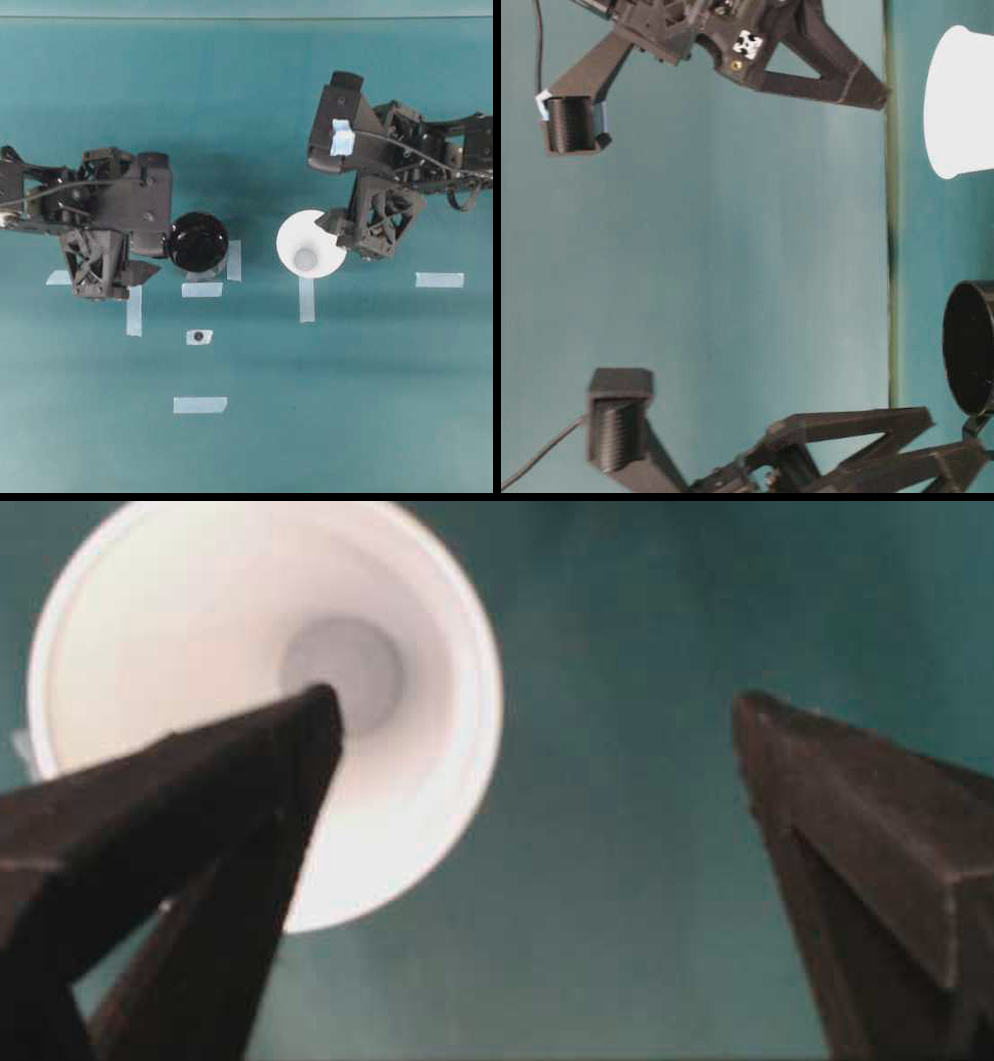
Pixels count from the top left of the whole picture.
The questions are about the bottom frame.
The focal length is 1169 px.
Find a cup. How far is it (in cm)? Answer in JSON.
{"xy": [255, 673], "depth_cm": 26.8}
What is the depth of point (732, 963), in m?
0.284
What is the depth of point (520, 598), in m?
0.277
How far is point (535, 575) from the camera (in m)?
0.276
